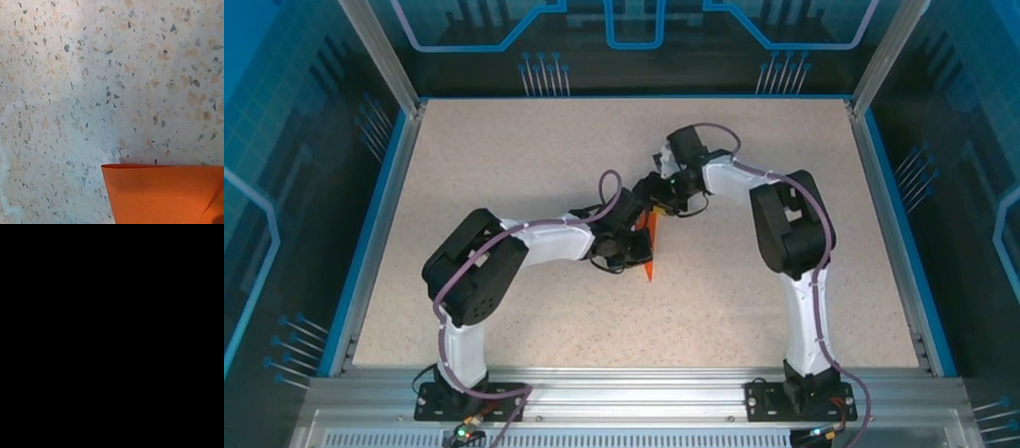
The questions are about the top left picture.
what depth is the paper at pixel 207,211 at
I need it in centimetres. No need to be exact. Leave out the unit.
8
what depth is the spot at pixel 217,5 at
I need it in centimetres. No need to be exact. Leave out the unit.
7
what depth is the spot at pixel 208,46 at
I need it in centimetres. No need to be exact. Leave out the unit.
8
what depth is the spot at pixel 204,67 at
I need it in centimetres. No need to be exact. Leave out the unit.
8
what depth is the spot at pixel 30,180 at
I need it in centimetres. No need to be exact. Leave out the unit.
17
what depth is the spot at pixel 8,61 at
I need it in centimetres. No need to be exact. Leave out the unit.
16
